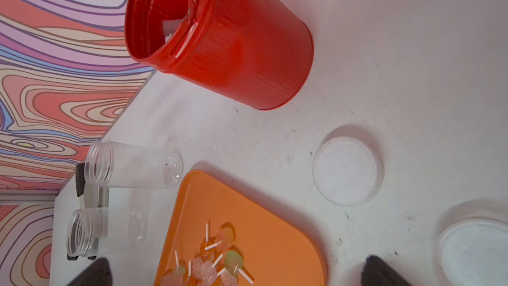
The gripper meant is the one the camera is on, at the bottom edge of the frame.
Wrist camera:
1. Robot, how far up or down in your own frame do you need to shift to line up with the red cup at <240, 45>? Answer in inches. Use a full sentence.
In the gripper frame, the vertical correction needed to align with the red cup is 1.8 inches up.
2. how far forward must the claw go to be level with the red cup
Answer in inches. Use a full sentence.
The approach depth from the fingertips to the red cup is about 6.0 inches.
3. how far do I still have to push forward to be even with the white lid at <348, 168>
Answer in inches. Use a full sentence.
To be level with the white lid at <348, 168>, the gripper must still advance 4.6 inches.
